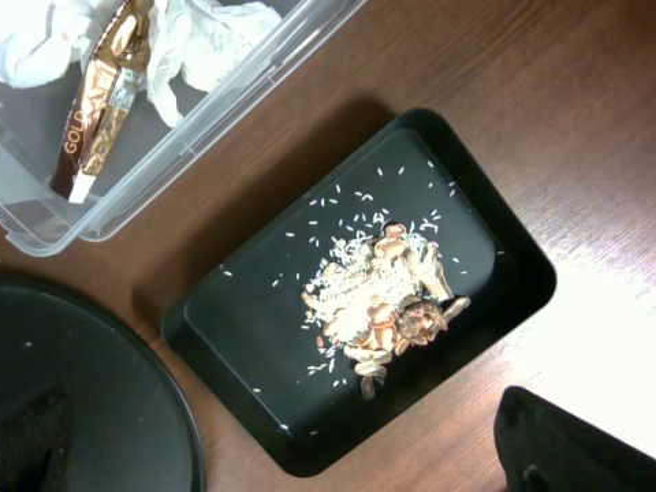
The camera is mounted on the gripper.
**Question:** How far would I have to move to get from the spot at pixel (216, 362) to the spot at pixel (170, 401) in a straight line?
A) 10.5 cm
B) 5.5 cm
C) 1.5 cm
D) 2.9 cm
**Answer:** B) 5.5 cm

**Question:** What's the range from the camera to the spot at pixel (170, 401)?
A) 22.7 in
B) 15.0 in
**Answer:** B) 15.0 in

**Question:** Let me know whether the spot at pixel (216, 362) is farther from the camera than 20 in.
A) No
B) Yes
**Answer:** A) No

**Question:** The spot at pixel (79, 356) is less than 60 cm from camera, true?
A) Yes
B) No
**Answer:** A) Yes

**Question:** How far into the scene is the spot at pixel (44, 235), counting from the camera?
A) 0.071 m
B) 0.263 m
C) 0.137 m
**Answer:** B) 0.263 m

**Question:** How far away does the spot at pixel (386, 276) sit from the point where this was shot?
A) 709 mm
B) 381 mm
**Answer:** B) 381 mm

